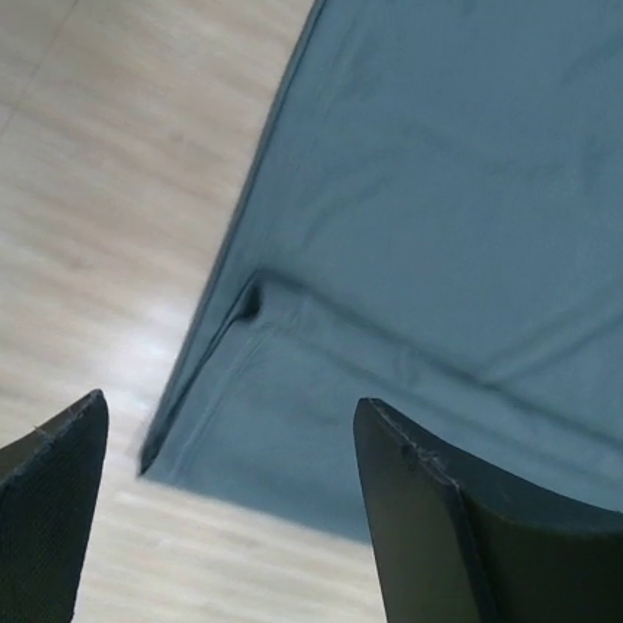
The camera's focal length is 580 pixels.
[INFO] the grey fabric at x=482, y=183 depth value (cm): 27.4
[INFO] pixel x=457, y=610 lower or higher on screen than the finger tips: lower
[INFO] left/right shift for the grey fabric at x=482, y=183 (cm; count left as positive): -11.7
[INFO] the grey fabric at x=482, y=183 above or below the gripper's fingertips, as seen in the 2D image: above
